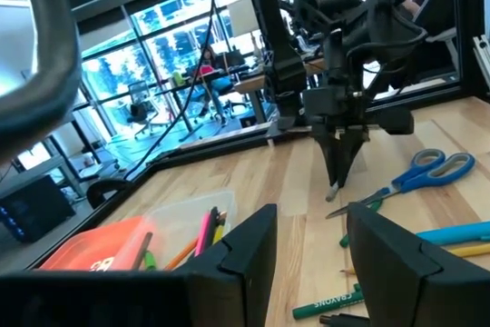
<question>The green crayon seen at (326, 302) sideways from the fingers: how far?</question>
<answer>Just about 0.02 m to the right.</answer>
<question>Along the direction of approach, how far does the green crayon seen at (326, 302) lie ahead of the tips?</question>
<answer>The green crayon seen at (326, 302) is 0.09 m ahead.</answer>
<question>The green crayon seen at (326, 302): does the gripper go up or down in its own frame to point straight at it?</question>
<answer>To aim directly at the green crayon seen at (326, 302), the end effector must shift, in its own frame, down.</answer>
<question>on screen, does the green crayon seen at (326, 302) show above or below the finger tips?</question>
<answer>In the photo, the green crayon seen at (326, 302) is below the finger tips.</answer>
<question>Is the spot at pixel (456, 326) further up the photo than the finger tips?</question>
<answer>No.</answer>
